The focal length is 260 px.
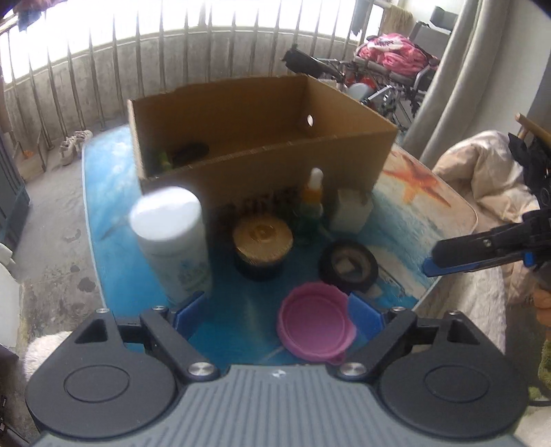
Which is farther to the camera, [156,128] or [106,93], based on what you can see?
[106,93]

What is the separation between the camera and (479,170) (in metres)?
0.424

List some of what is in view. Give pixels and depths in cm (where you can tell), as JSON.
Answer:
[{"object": "wheelchair", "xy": [395, 86], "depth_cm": 103.6}, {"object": "bare concrete floor", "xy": [51, 220]}, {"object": "curtain", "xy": [458, 82], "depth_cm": 76.7}]

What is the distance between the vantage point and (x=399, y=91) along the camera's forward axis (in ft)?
3.353

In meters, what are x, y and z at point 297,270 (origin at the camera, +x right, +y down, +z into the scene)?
(0.021, 0.037, 0.266)

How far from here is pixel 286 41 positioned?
1380 mm

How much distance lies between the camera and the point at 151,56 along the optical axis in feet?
3.727

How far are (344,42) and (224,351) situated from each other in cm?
209.4

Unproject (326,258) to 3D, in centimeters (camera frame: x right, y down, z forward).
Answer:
(5.1, 2.5, 26.4)

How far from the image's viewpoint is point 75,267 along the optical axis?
69.4 centimetres

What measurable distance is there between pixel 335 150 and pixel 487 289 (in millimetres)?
317

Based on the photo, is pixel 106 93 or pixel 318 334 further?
pixel 106 93

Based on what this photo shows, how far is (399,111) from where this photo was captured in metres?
1.294

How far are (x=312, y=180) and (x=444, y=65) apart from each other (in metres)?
1.176

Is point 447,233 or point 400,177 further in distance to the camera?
point 400,177

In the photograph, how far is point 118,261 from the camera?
242 mm

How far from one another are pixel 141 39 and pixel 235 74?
692mm

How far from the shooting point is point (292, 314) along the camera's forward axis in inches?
8.60
